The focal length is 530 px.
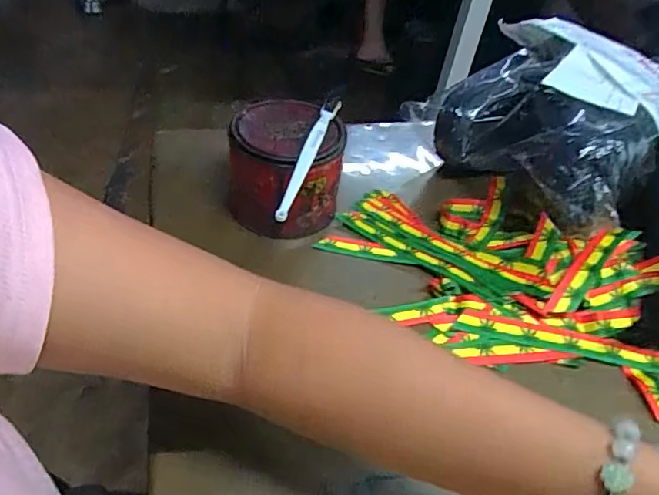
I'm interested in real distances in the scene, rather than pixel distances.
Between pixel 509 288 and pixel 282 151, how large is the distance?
0.222m

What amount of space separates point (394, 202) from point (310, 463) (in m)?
0.282

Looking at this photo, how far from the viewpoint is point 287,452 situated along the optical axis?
1.156 feet

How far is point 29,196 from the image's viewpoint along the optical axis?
18.8 cm

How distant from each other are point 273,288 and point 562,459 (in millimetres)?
149

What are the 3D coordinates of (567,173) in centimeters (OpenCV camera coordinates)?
(19.1, -6.0, 44.8)

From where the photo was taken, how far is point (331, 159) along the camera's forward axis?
45.1cm

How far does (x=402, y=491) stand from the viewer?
342 millimetres

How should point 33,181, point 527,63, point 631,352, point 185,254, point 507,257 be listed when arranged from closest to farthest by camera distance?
point 33,181
point 185,254
point 631,352
point 507,257
point 527,63

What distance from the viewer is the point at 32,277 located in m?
0.189

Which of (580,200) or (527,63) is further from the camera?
(527,63)

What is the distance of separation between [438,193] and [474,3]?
931 mm

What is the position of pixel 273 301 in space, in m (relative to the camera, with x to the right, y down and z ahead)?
(-0.029, 0.028, 0.272)

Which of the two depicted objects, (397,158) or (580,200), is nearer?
(580,200)

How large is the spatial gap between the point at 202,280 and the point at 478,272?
0.289 m

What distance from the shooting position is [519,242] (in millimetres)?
500

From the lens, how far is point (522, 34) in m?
0.632

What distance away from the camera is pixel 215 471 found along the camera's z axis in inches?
13.10

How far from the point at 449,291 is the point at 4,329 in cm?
35.4

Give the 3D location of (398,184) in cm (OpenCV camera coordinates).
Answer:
(7.8, -7.3, 62.5)

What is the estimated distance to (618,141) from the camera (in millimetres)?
453

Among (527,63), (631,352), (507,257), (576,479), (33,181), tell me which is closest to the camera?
(33,181)

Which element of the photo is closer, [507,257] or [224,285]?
[224,285]
